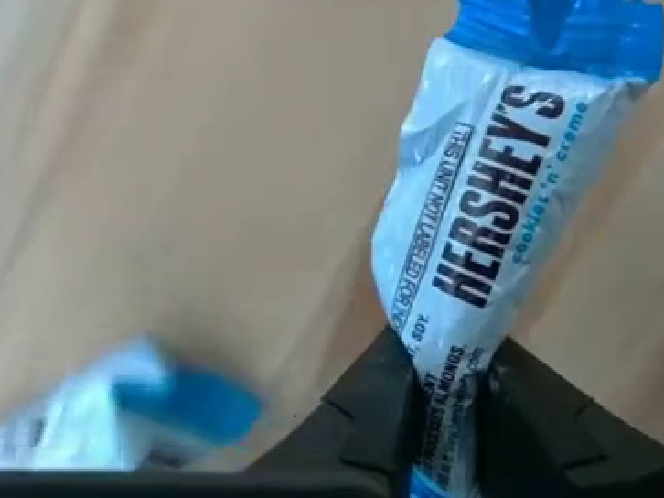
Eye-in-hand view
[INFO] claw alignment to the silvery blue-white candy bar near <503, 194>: Right: 0.2 inches; up: 1.4 inches
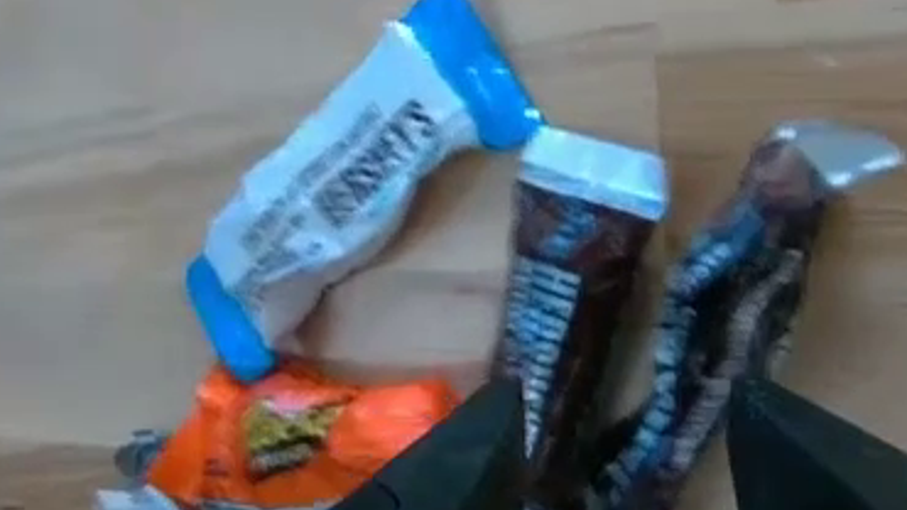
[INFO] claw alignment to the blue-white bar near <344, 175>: Left: 2.2 inches; up: 0.7 inches
